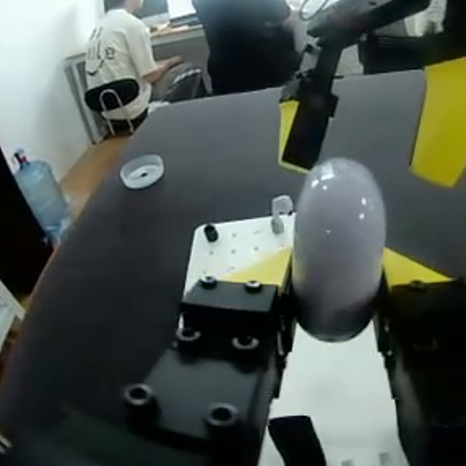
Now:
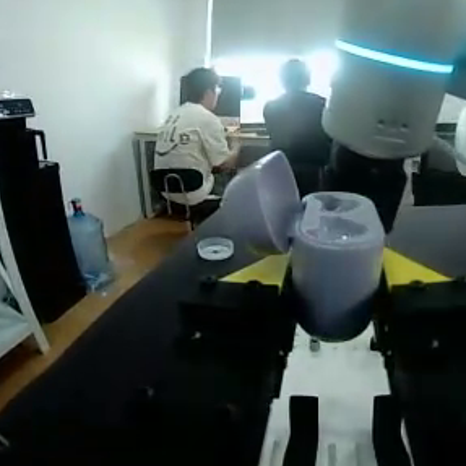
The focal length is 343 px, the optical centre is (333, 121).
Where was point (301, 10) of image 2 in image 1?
out of view
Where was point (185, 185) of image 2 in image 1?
[122, 99]
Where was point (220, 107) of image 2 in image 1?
[146, 7]
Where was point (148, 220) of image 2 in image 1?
[97, 145]
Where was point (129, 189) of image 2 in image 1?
[71, 120]
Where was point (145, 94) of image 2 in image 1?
[68, 16]
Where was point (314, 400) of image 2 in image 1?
[308, 419]
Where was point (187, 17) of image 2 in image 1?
out of view
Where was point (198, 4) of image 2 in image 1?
out of view
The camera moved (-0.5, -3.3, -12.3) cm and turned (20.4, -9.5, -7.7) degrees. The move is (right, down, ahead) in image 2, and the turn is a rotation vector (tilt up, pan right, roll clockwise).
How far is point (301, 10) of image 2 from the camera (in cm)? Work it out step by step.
Match in image 1: out of view, so can't triangulate
Depth by eye ≈ 287.4 cm
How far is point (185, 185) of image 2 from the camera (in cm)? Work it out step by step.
Match in image 1: (122, 99)
Lens distortion: too large to triangulate
Depth by eye ≈ 168.7 cm
